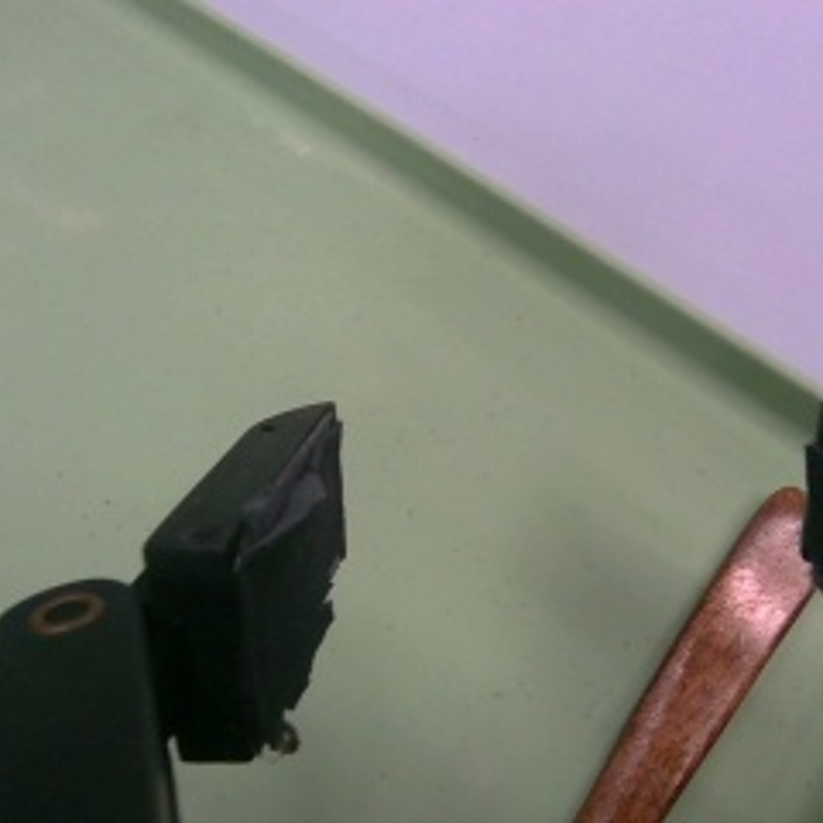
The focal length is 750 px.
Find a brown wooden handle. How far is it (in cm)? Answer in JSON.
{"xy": [759, 591], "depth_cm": 13.7}
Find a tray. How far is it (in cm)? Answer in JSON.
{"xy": [132, 248], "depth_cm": 17.4}
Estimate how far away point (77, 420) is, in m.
0.156
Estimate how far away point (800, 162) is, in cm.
19.2
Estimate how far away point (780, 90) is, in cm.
20.2
